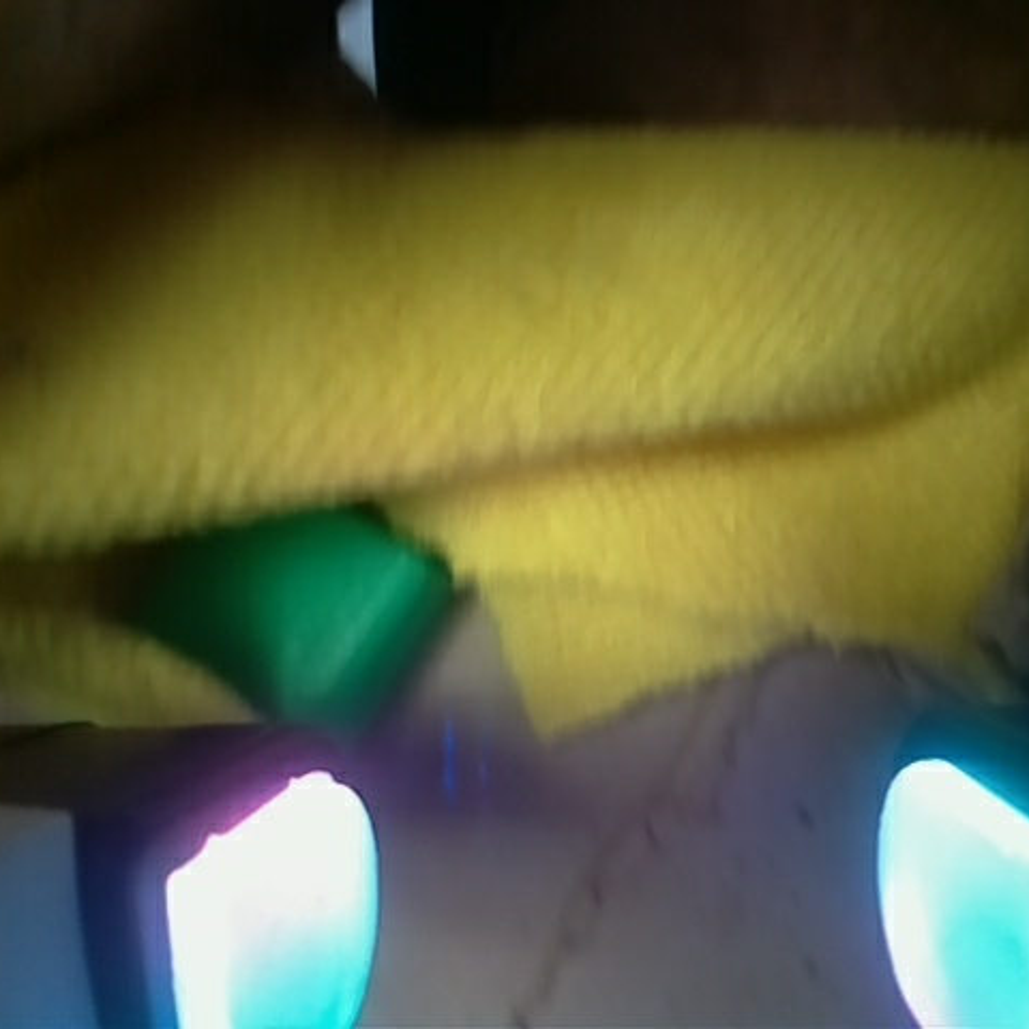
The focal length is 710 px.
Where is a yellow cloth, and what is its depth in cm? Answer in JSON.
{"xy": [714, 395], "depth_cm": 6.3}
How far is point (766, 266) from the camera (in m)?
0.064
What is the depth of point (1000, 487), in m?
0.077
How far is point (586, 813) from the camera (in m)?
0.088
